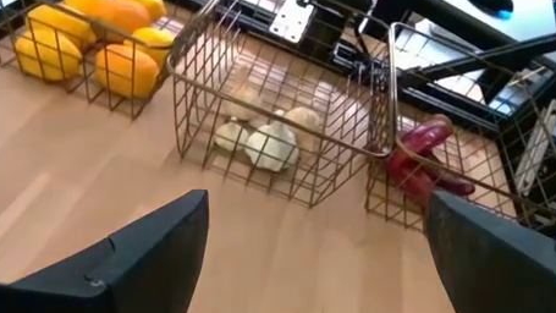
Going sideways from the left border of the picture to the yellow lemon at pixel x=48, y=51, would the path cross the garlic bulb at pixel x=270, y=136's horizontal position? Return JSON. -> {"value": "no"}
A horizontal scan of the image sees the garlic bulb before the yellow lemon. At which edge, right or left, does the scan finish? Return JSON. -> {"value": "left"}
